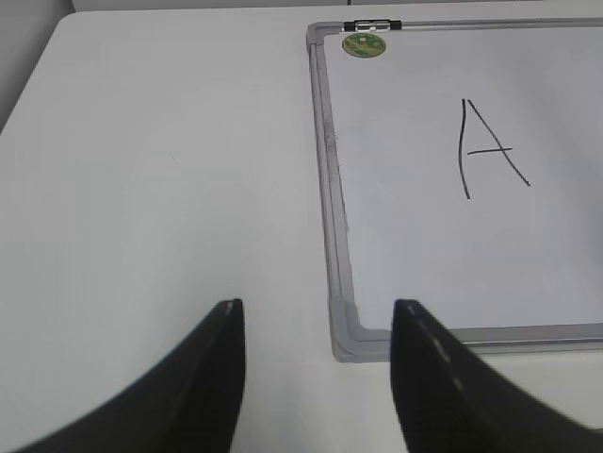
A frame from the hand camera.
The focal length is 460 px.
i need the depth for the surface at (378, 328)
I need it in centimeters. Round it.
36 centimeters

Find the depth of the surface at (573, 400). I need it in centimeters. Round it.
33 centimeters

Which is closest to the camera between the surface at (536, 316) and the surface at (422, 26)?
the surface at (536, 316)

